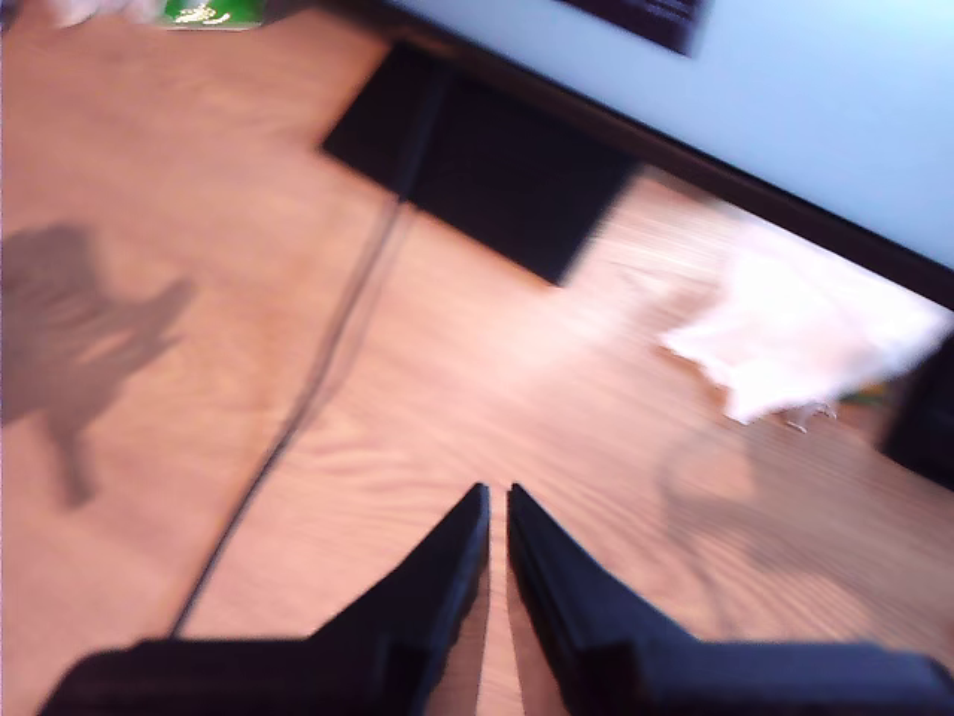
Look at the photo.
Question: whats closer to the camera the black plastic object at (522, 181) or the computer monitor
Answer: Pretty sure it's the computer monitor.

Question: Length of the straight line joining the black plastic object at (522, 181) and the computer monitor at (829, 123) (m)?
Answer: Around 0.209 meters, point to point.

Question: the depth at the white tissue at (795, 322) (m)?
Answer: 0.335 meters or so.

